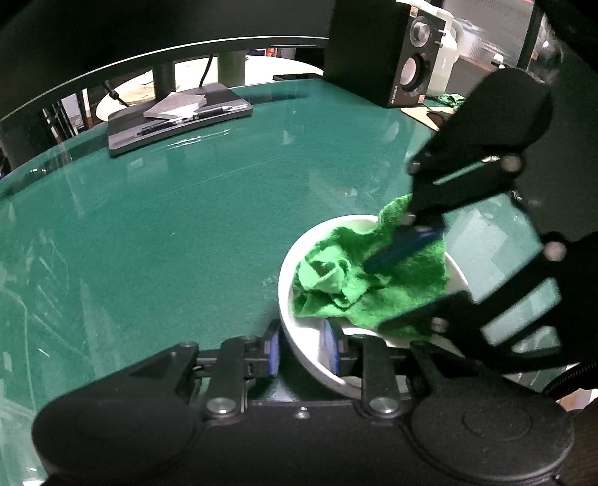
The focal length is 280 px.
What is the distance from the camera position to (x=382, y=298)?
15.8 cm

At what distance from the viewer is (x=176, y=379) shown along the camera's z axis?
0.069 meters

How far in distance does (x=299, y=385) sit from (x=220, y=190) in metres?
0.194

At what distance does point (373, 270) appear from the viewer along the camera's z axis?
0.155 meters

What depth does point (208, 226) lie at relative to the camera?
228mm

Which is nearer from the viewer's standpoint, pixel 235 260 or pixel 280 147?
pixel 235 260

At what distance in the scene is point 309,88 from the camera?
19.64 inches

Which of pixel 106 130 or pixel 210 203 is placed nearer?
pixel 210 203

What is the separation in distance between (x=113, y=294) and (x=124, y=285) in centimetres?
1.2

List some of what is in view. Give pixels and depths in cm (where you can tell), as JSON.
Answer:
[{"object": "green glass-topped table", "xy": [169, 231]}, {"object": "white appliance", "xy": [444, 57], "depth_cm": 48.9}, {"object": "black speaker", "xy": [393, 57], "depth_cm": 39.1}, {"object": "crumpled green cloth", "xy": [337, 284], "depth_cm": 13.9}, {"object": "white bowl", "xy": [286, 276]}]

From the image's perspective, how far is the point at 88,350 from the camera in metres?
0.145

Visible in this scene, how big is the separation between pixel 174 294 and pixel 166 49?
324 mm

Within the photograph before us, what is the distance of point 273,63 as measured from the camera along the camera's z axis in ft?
2.694

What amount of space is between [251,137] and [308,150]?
0.078m

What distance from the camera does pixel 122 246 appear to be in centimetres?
20.4

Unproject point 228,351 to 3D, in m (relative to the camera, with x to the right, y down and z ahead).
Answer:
(-0.026, 0.032, 0.090)

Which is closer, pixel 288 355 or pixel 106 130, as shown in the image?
pixel 288 355

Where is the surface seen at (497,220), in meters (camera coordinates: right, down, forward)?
(0.247, -0.048, 0.289)
